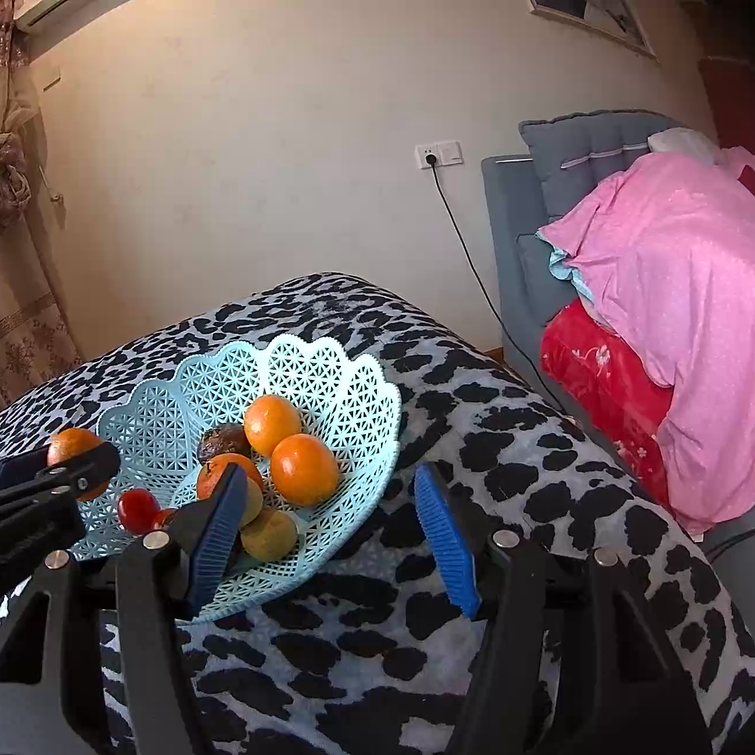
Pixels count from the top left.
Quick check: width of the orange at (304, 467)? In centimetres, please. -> 3.6
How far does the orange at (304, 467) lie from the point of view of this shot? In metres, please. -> 0.183
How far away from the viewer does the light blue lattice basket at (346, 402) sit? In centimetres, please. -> 22.8
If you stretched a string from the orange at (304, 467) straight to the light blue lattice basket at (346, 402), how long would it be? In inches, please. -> 2.4
